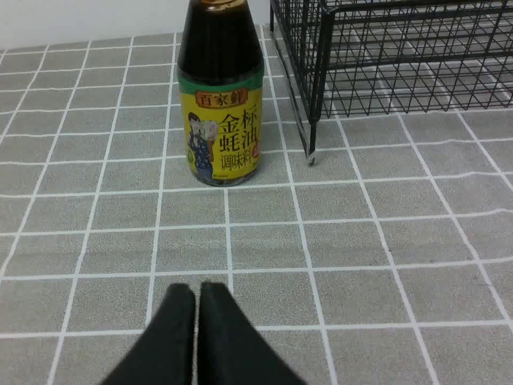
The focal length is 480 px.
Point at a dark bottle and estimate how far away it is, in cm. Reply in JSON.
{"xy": [220, 72], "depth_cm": 30.5}
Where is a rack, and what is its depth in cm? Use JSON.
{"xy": [429, 44], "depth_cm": 50.5}
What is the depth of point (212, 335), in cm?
9.0
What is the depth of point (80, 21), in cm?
56.5
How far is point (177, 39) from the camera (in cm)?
57.2
